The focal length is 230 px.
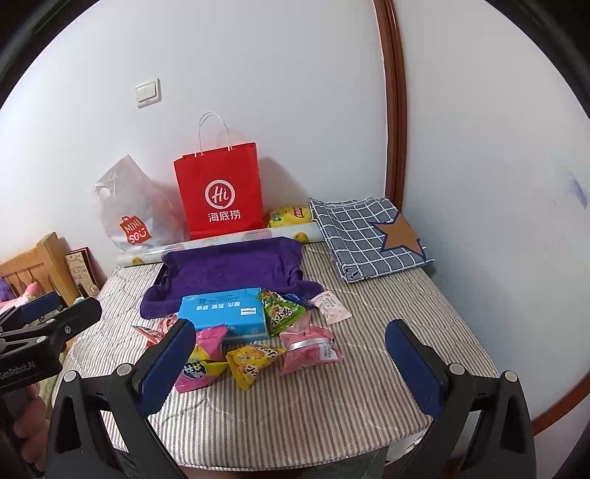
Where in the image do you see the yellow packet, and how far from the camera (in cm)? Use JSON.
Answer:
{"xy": [251, 363], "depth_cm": 29.9}

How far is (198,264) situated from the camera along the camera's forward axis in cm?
57.8

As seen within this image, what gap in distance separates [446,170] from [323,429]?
0.647 meters

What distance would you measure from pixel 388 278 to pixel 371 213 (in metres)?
0.241

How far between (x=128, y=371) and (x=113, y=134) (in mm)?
845

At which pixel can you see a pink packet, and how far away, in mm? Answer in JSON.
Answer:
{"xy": [312, 350], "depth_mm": 310}

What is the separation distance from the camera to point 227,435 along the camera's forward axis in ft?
0.764

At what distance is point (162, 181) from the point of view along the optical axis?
0.644 m

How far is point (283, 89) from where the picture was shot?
552mm

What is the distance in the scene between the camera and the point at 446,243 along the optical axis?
536 mm

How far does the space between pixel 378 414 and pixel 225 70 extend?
87.9cm

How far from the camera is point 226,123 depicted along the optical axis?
0.586 meters

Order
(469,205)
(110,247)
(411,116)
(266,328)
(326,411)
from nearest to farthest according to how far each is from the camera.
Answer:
(326,411), (266,328), (469,205), (411,116), (110,247)

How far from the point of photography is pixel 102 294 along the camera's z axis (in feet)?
1.582

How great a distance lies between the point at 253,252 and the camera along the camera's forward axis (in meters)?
0.601

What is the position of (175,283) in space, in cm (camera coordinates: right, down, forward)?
(-28.8, 7.0, 51.4)

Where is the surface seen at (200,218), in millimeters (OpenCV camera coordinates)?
(-262, -109, 619)

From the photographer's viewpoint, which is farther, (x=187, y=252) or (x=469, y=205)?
(x=187, y=252)

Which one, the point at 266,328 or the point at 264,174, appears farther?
the point at 264,174
